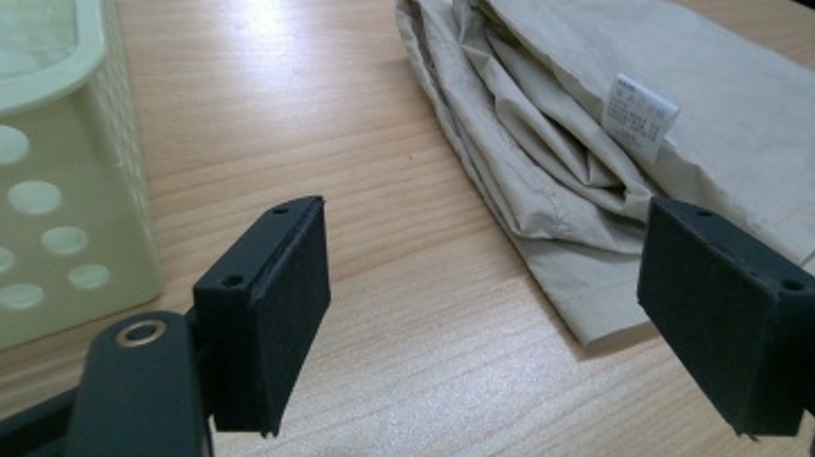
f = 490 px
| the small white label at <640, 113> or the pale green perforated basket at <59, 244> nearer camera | pale green perforated basket |
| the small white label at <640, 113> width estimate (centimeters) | 2 |
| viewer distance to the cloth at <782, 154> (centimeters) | 22 |
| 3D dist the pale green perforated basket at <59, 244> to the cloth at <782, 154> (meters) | 0.27 |
